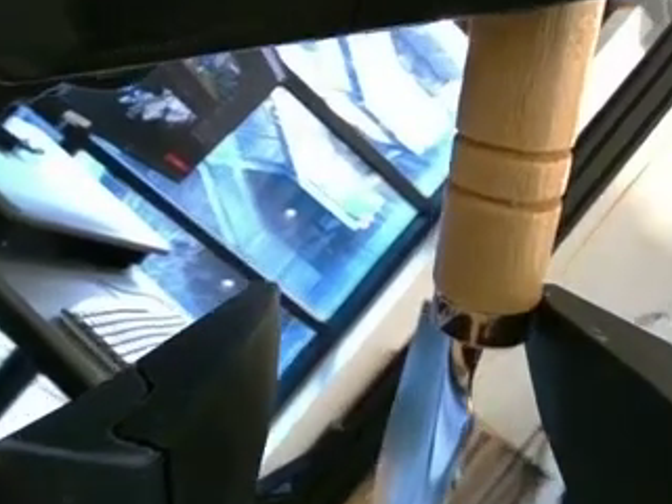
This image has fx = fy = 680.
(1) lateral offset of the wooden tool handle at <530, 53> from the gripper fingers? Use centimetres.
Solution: 1.3 cm right.
